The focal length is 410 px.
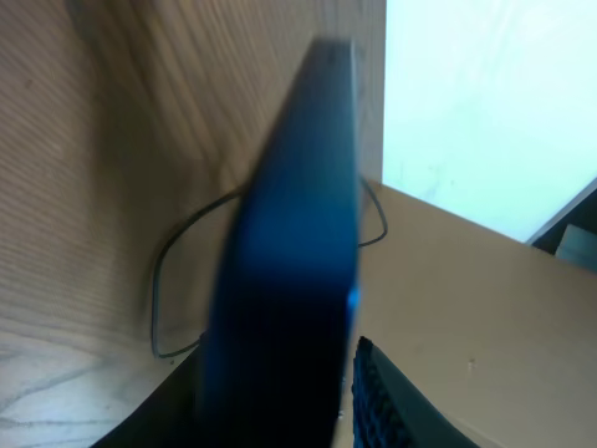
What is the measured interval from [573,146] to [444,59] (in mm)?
235

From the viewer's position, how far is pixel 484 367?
2.739 feet

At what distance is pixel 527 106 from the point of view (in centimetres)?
58.3

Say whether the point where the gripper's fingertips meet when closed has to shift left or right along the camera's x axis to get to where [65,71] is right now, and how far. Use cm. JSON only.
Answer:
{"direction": "left", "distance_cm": 11.9}

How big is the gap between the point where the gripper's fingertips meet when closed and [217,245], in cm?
35.6

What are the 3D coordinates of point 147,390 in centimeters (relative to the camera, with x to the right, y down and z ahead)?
(-17.1, 18.8, 45.2)

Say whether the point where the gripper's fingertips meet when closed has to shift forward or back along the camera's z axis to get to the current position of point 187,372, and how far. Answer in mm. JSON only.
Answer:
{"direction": "back", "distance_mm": 20}

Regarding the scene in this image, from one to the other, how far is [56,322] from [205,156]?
6.74 inches

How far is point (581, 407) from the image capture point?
77.1 centimetres

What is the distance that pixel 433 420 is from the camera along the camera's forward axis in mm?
62

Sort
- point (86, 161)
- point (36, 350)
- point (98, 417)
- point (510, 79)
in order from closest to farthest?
1. point (86, 161)
2. point (36, 350)
3. point (98, 417)
4. point (510, 79)

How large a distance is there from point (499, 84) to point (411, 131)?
8.80 inches

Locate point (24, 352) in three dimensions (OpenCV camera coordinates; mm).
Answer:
(-187, 88, 270)

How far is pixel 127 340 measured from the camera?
0.372 meters

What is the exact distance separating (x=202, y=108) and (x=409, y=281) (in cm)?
73.8

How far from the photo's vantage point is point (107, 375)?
0.368 metres

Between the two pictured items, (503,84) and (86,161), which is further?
(503,84)

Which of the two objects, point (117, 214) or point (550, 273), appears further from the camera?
point (550, 273)

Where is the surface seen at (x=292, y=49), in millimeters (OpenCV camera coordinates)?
(-6, -170, 393)

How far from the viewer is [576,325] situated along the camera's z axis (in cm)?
82.6

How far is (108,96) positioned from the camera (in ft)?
0.774

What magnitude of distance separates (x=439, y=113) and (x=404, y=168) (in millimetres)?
239

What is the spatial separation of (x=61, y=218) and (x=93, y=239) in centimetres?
3.5

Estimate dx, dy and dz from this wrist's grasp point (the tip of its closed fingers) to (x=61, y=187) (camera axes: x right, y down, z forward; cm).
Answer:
(-13.8, -5.6, 14.1)

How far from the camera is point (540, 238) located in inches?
35.82

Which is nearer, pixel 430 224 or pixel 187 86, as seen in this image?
pixel 187 86

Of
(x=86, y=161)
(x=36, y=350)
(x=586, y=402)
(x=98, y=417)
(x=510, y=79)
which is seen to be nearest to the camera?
(x=86, y=161)
